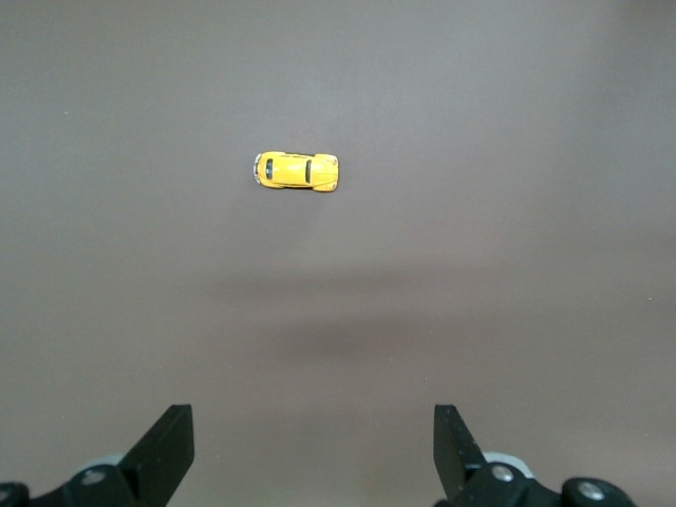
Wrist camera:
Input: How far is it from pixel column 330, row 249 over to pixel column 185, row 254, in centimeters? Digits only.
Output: 20
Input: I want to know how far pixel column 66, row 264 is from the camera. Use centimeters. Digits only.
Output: 57
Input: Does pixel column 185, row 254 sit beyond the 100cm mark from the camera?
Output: no
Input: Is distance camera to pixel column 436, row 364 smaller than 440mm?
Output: no
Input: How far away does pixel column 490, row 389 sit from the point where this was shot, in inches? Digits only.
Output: 24
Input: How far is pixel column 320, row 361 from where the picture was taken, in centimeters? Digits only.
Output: 60
